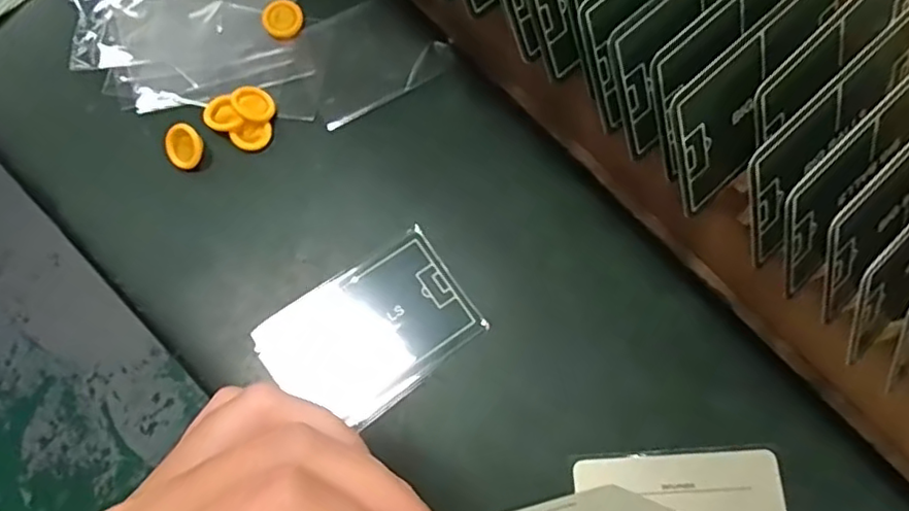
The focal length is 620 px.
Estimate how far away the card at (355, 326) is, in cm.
27.3
